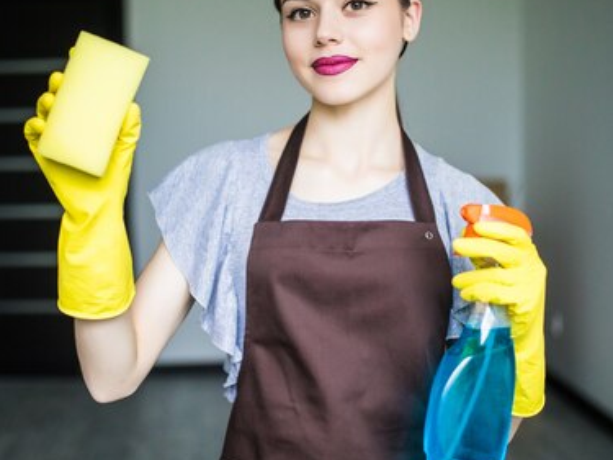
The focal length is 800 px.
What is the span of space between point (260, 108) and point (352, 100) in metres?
3.12

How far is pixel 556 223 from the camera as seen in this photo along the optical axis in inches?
148

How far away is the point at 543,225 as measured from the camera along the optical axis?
3.91 meters

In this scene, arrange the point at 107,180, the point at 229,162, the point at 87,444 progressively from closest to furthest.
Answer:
the point at 107,180 < the point at 229,162 < the point at 87,444

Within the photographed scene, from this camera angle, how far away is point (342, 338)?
93 cm

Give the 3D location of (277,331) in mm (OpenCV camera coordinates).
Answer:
(-35, 119, 937)

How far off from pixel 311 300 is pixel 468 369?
7.8 inches

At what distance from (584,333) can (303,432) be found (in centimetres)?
287

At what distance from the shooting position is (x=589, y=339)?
347 cm

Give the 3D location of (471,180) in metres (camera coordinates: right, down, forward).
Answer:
(0.22, -0.06, 1.06)

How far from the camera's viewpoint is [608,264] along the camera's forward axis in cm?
325

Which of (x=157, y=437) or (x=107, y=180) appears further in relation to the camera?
(x=157, y=437)

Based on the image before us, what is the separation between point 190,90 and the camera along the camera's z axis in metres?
4.02

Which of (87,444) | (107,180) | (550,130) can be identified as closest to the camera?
(107,180)

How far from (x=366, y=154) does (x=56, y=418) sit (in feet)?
9.40

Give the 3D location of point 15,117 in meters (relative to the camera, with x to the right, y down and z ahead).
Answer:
(-1.47, -0.57, 3.94)

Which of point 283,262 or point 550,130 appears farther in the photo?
point 550,130

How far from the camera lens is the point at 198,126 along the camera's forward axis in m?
4.04

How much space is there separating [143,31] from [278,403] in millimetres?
3348

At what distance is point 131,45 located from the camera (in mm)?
3953

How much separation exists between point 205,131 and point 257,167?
3.10 metres

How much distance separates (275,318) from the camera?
0.94 m

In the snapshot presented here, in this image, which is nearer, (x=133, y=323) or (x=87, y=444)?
(x=133, y=323)
